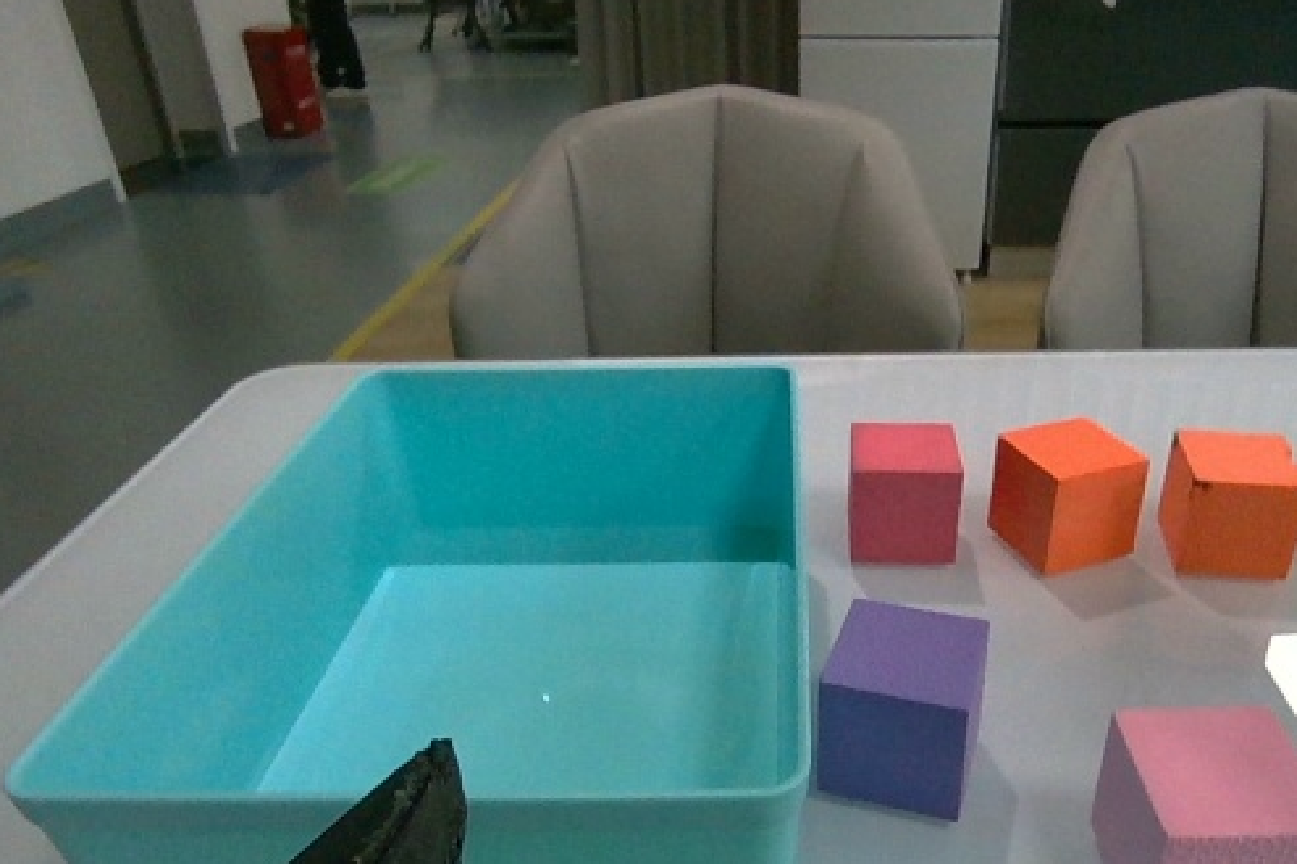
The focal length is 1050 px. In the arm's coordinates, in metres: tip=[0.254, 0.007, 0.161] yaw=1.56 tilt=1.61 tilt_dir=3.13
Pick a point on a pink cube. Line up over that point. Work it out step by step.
Pink cube: at (1214, 857)
Going straight down, the gripper lands: below the image
Error right in the image ≈ 0.142 m
Error up in the image ≈ 0.164 m
Image right, in the arm's axes = (cos(yaw), sin(yaw)) = (cos(1.56), sin(1.56)) = (0.011, 1.000)
Image up, in the arm's axes = (-sin(yaw), cos(yaw)) = (-1.000, 0.011)
Move = error right × image right + error up × image up = 0.142 × (0.011, 1.000) + 0.164 × (-1.000, 0.011) = (-0.162, 0.144) m
Goal = tip + move = (0.254, 0.007) + (-0.162, 0.144) = (0.092, 0.151) m
Length of the move = √((-0.162)² + 0.144²) = 0.217 m
Lined up to begin with (within 0.02 m)? 0.217 ≥ 0.02, so no
